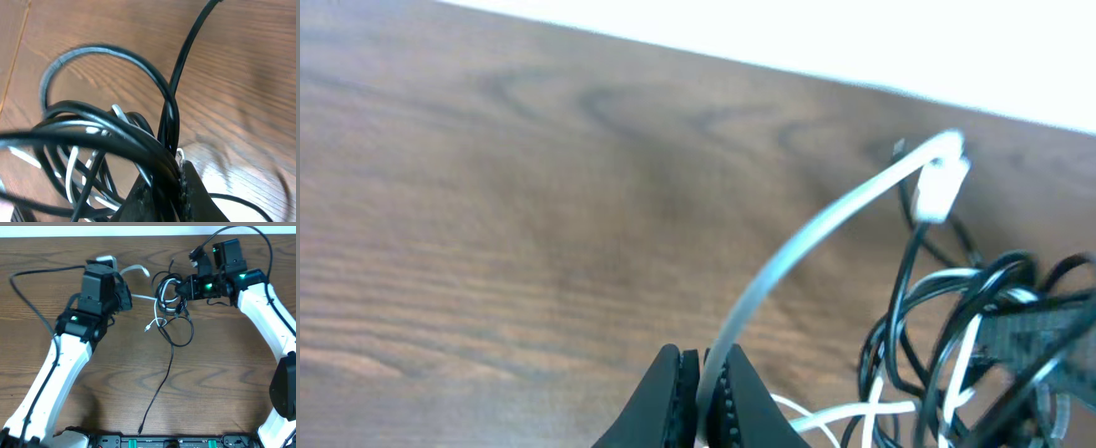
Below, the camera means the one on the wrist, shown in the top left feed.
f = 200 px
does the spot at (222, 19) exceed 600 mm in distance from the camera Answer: No
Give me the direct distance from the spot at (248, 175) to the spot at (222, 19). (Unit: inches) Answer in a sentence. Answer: The spot at (222, 19) lies at a distance from the spot at (248, 175) of about 7.9 in.
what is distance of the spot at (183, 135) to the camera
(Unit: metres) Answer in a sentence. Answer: From the viewpoint of this photo, the spot at (183, 135) is 0.279 m away.
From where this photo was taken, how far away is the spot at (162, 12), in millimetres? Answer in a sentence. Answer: The camera sees the spot at (162, 12) at a depth of 326 mm.
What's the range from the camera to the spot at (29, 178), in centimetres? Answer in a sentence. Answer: The spot at (29, 178) sits 57.8 cm from the camera.
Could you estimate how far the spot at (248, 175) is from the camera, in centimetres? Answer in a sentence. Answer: From the lens, the spot at (248, 175) is about 21.9 cm away.
